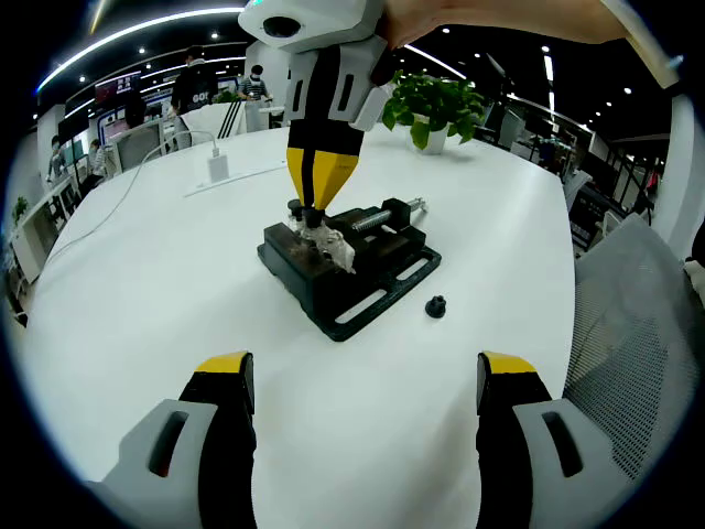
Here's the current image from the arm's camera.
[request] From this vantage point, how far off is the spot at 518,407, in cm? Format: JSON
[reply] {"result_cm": 5.7}
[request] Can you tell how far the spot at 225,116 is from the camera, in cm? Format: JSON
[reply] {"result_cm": 81.2}
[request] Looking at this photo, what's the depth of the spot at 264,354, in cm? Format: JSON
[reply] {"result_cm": 14.6}
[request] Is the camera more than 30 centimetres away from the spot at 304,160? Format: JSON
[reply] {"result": false}
